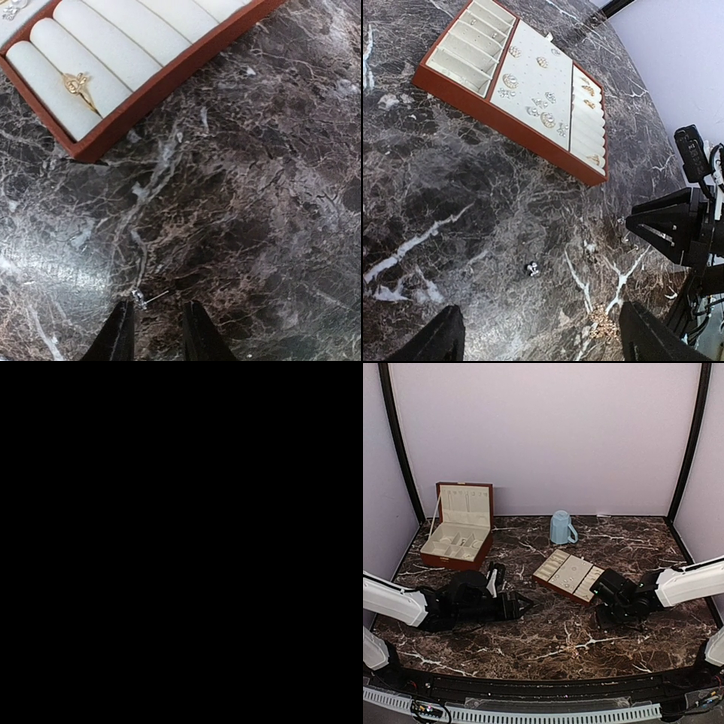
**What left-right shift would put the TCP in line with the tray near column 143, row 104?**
0.6 cm left

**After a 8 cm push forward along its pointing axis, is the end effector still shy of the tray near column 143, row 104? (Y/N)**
N

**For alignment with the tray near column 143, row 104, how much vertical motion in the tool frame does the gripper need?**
7.3 cm up

